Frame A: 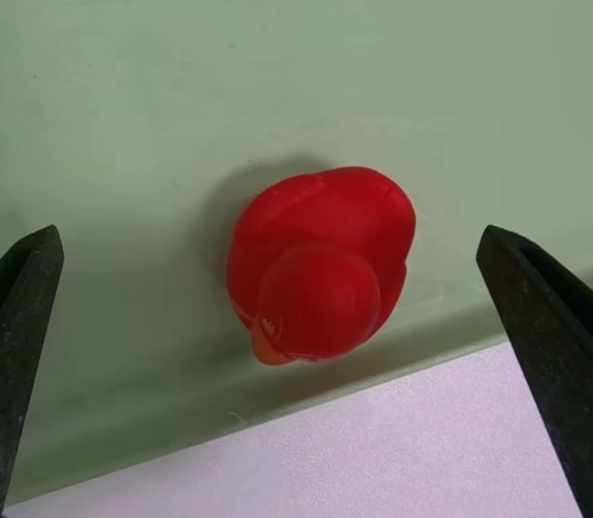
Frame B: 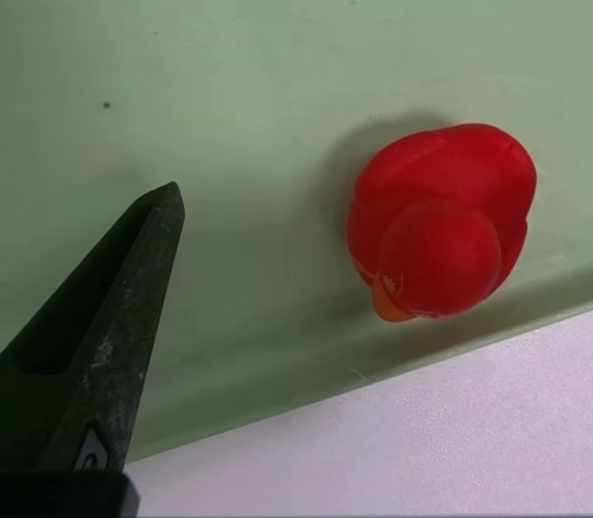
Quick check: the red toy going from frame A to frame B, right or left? Right.
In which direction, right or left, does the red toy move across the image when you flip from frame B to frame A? Left.
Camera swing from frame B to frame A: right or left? Right.
